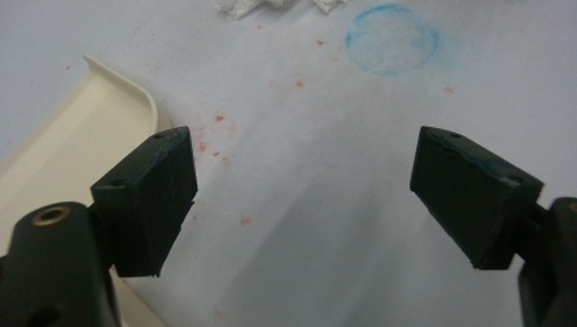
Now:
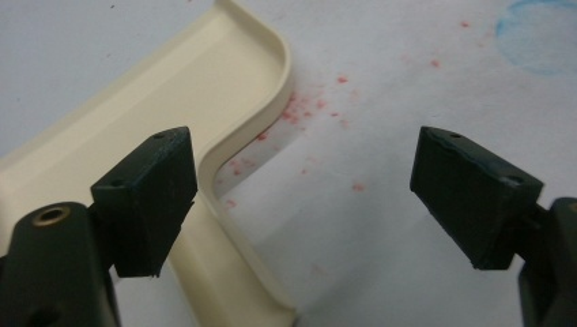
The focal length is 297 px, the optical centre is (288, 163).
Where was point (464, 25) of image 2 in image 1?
[320, 42]
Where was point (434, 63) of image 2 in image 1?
[299, 83]
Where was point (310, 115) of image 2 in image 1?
[195, 159]
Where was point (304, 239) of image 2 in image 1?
[203, 286]
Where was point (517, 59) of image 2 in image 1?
[367, 65]
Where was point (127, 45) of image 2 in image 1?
[7, 126]
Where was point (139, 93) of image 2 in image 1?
[24, 174]
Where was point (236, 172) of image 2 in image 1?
hidden
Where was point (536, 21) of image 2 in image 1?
[377, 28]
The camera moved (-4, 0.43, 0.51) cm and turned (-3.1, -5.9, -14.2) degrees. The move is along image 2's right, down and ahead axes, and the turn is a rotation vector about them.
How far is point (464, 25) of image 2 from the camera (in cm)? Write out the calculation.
In image 1: (320, 42)
Lens distortion: small
With the camera's turn undone = (320, 42) rotated by (3.1, 5.9, 14.2) degrees = (385, 36)
Disparity in x = 385 - 464 = -79 px
Pixels from centre = 385 - 288 = 97 px
Depth = (focal length * move right - pixels from centre * move ahead) / disparity = (297 * (-4) - 97 * 0.51) / (-79) = (-1188 - 49.47) / (-79) = -1237.47 / (-79) = 15.7 cm
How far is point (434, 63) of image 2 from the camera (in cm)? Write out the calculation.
In image 1: (299, 83)
Lens distortion: small
With the camera's turn undone = (299, 83) rotated by (3.1, 5.9, 14.2) degrees = (352, 74)
Disparity in x = 352 - 434 = -82 px
Pixels from centre = 352 - 288 = 64 px
Depth = (focal length * move right - pixels from centre * move ahead) / disparity = (297 * (-4) - 64 * 0.51) / (-82) = (-1188 - 32.64) / (-82) = -1220.64 / (-82) = 14.9 cm
